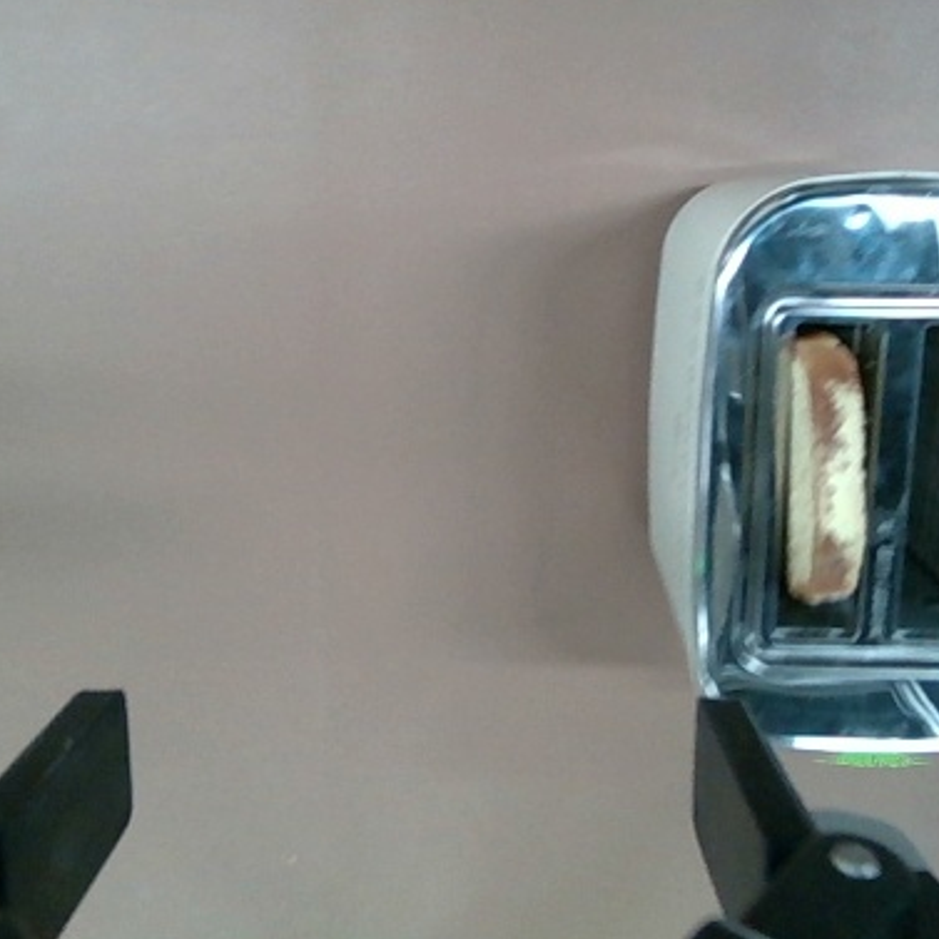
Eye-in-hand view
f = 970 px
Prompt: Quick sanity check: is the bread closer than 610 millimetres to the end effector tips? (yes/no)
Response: yes

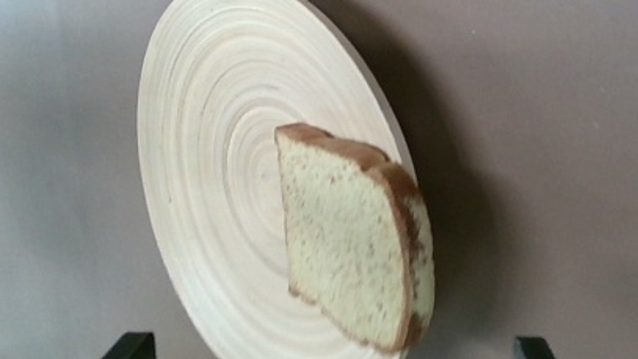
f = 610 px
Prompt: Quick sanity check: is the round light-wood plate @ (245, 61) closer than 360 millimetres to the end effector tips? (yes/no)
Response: yes

